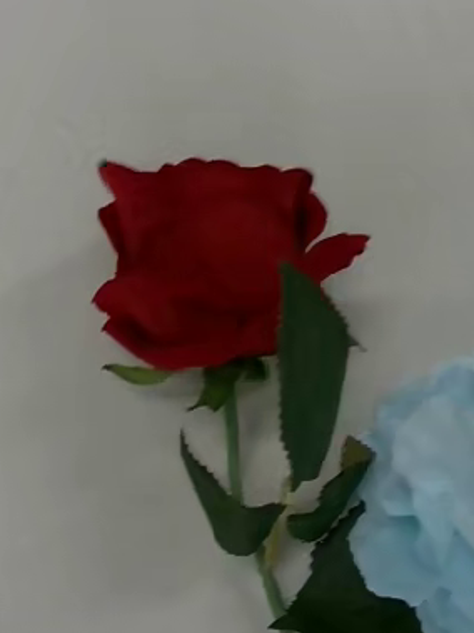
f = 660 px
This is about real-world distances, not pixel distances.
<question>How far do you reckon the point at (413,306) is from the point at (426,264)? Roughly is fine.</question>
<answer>0.02 m</answer>
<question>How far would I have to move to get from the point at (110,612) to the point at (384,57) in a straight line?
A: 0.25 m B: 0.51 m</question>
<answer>A</answer>
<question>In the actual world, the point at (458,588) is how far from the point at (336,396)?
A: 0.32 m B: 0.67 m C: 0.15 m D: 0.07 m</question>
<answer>D</answer>
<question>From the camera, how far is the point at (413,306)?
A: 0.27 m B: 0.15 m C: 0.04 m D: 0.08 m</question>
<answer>A</answer>
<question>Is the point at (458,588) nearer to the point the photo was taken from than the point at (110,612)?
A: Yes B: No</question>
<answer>A</answer>
